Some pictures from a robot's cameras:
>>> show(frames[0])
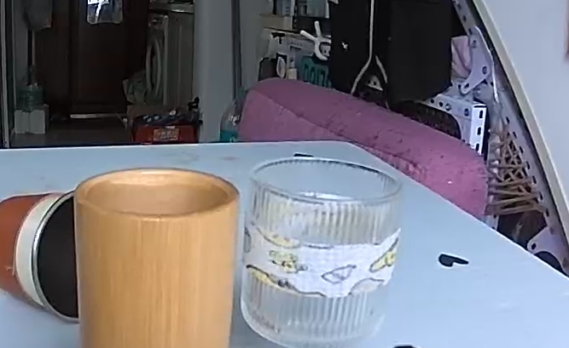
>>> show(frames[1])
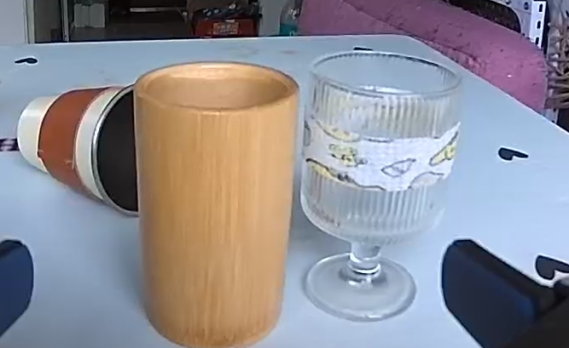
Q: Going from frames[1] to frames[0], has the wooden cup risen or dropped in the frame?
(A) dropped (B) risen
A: (A) dropped
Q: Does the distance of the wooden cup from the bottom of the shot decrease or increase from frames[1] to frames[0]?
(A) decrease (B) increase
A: (A) decrease
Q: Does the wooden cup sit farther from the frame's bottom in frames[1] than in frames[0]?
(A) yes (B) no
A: (A) yes
